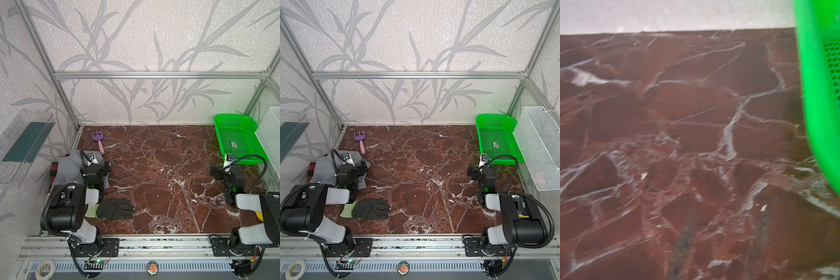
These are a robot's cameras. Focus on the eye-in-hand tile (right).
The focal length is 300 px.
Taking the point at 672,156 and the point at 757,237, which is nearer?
the point at 757,237

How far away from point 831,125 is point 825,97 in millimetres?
20

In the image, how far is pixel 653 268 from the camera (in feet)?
0.68

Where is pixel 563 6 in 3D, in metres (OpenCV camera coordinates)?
(-0.171, -0.167, 0.485)

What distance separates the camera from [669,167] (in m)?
0.27

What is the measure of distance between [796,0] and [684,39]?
8.43 inches

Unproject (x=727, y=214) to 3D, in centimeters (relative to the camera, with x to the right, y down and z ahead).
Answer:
(2.1, 5.2, 22.2)

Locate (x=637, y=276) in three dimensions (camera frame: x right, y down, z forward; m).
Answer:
(-0.037, 0.082, 0.206)

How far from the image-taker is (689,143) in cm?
28.2

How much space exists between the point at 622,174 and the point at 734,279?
5.05 inches

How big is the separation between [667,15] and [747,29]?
112mm

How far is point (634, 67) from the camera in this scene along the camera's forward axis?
1.273 feet

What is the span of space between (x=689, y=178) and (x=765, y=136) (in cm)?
7.6

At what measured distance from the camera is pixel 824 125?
129mm

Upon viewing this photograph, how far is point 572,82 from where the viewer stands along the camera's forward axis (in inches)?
15.05

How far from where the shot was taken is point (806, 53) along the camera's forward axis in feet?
0.56

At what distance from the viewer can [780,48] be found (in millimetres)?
373

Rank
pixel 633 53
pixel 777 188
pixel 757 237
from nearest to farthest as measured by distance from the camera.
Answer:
pixel 757 237
pixel 777 188
pixel 633 53

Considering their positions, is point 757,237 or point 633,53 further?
point 633,53

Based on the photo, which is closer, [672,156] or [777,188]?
[777,188]

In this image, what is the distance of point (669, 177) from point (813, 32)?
0.499 ft

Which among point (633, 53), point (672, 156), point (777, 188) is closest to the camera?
point (777, 188)

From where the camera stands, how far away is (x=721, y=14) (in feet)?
1.49
